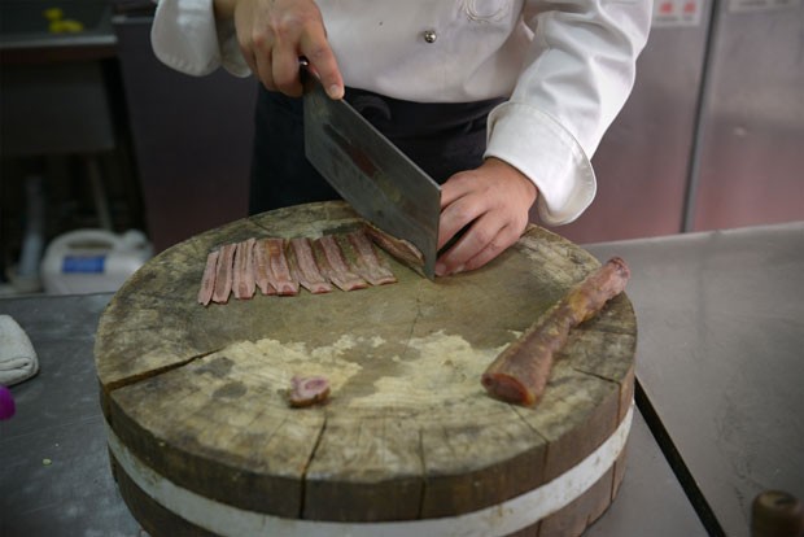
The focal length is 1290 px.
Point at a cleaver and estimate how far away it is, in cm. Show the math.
Location: (371, 170)
Edge pixels: (301, 69), (436, 256)
Apparent span = √((436 − 301)² + (256 − 69)²) = 231 px
Physical span ≈ 21.3 cm
Depth = focal length × physical span ÷ apparent span = 1290 × 21.3 ÷ 231 = 118.9 cm
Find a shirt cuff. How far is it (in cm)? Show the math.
Location: (543, 160)
Edge pixels: (499, 105), (584, 210)
Apparent span = √((584 − 499)² + (210 − 105)²) = 135 px
Physical span ≈ 12.6 cm
Depth = focal length × physical span ÷ apparent span = 1290 × 12.6 ÷ 135 = 120.4 cm
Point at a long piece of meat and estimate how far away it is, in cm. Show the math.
Location: (551, 336)
Edge pixels: (494, 396), (623, 261)
Apparent span = √((623 − 494)² + (396 − 261)²) = 187 px
Physical span ≈ 15.0 cm
Depth = focal length × physical span ÷ apparent span = 1290 × 15.0 ÷ 187 = 103.5 cm
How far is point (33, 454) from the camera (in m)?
1.13
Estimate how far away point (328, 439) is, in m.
0.96
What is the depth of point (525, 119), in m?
1.21
